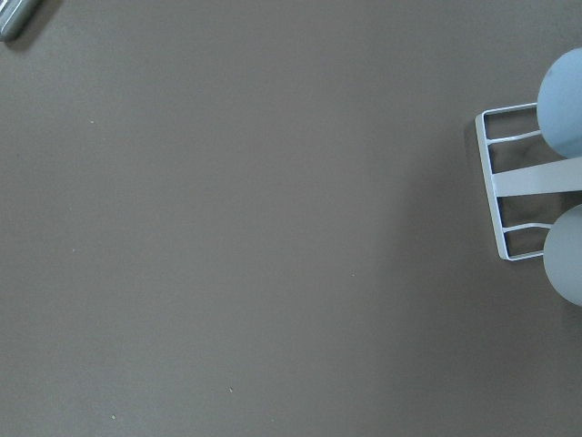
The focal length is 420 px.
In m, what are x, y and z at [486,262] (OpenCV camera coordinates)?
(0.175, 0.037, 0.379)

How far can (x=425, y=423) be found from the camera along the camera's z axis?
37.8cm

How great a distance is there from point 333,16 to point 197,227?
0.23 meters

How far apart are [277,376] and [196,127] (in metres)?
0.23

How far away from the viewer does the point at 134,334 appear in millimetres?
381

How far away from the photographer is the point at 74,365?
381 millimetres

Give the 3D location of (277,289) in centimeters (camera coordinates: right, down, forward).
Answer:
(-1.2, 6.2, 38.0)

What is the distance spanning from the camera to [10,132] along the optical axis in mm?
383

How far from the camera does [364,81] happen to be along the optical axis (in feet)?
1.25

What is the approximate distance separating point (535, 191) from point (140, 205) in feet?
1.07

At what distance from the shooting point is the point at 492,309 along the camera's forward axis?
1.242ft

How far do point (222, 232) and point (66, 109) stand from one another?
18.0 centimetres

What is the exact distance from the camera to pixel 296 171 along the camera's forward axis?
38.0cm

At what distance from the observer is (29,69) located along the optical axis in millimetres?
383

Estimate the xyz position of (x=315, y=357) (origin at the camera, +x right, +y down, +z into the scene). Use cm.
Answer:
(2.1, 12.2, 38.0)

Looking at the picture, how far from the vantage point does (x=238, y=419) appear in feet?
1.25

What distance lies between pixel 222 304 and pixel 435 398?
20.8cm

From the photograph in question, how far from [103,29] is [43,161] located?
131 mm
